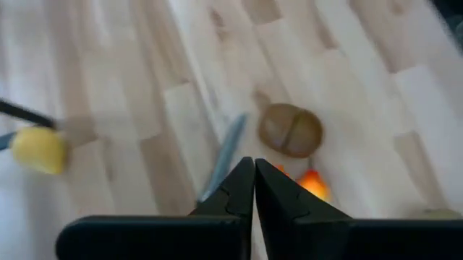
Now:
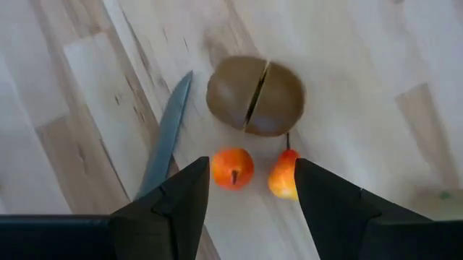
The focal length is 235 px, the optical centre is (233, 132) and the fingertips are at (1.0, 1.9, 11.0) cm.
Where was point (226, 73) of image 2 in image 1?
[272, 114]
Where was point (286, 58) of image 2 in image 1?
[311, 105]
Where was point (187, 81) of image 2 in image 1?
[240, 119]
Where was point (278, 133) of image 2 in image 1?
[304, 157]
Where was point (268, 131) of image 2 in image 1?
[297, 154]
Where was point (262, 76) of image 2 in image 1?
[295, 117]
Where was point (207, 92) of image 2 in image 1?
[258, 126]
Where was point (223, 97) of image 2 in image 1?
[269, 130]
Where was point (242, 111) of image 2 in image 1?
[282, 139]
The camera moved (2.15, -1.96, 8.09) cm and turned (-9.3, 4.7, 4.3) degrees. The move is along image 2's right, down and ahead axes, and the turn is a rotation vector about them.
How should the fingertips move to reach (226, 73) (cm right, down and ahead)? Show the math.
Same point in image 1: (272, 114)
Lens distortion: small
With the camera's turn undone = (272, 114) rotated by (9.3, -4.7, -4.3) degrees = (250, 73)
Disparity in x = 250 - 226 = 24 px
Pixels from centre = 250 - 233 = 17 px
Depth = (focal length · move right - pixels from centre · move ahead) / disparity = (235 · 2.15 - 17 · 8.09) / 24 = (505.25 - 137.53) / 24 = 367.72 / 24 = 15.3 cm
Right of the camera = (x - centre x) · depth / focal length = (226 - 233) · 15.3 / 235 = -0.5 cm
Down from the camera = (y - centre y) · depth / focal length = (73 - 132) · 15.3 / 235 = -3.8 cm
From the fingertips = (right, down, depth) - fingertips = (-0.5, -3.8, 15.3) - (1.0, 1.9, 11.0) = (-1.5, -5.7, 4.3) cm
If I closed now, would that point be between the fingertips? no
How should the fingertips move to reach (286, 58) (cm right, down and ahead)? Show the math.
Same point in image 1: (311, 105)
Lens distortion: small
With the camera's turn undone = (311, 105) rotated by (9.3, -4.7, -4.3) degrees = (289, 61)
Disparity in x = 289 - 286 = 3 px, too small to triangulate
Depth by eye ≈ 19.0 cm
Right of the camera = (x - centre x) · depth / focal length = (286 - 233) · 19.0 / 235 = 4.3 cm
Down from the camera = (y - centre y) · depth / focal length = (58 - 132) · 19.0 / 235 = -6.0 cm
From the fingertips = (right, down, depth) - fingertips = (4.3, -6.0, 19.0) - (1.0, 1.9, 11.0) = (3.3, -7.9, 8.0) cm
If I closed now, would that point be between the fingertips? no
